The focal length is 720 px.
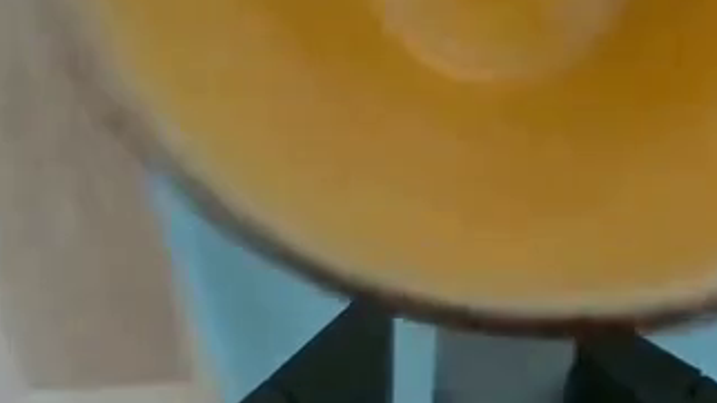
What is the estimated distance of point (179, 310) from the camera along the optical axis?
0.591ft

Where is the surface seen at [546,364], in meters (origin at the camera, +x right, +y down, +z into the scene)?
(0.023, 0.020, 0.087)

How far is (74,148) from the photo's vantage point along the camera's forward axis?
0.572 feet

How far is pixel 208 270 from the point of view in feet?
0.578

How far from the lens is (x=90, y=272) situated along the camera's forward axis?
18.1cm

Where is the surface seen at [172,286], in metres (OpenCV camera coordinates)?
(-0.045, 0.021, 0.179)

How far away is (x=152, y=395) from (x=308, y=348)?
118 millimetres

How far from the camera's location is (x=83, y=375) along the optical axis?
188mm

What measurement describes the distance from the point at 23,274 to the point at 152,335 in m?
0.036

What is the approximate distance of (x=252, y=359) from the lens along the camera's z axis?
179 millimetres

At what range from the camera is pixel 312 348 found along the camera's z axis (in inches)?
3.27

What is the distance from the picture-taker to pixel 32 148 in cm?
17.6

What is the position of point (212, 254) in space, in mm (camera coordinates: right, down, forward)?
(-35, 13, 175)

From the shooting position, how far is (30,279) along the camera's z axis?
184 mm
